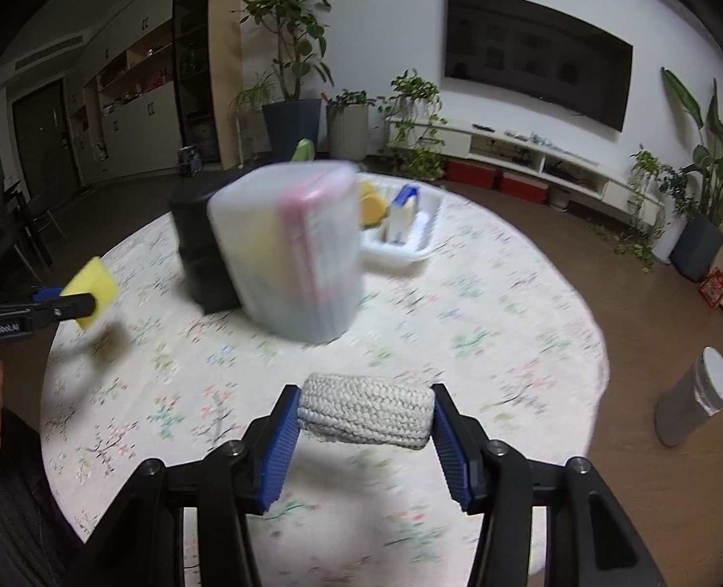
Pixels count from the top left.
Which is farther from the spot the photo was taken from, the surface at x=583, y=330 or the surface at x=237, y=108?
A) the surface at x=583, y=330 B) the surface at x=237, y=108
B
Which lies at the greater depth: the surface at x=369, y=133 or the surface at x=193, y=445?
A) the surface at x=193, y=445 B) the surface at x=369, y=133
B
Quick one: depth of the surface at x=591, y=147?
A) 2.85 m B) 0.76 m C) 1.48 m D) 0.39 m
C
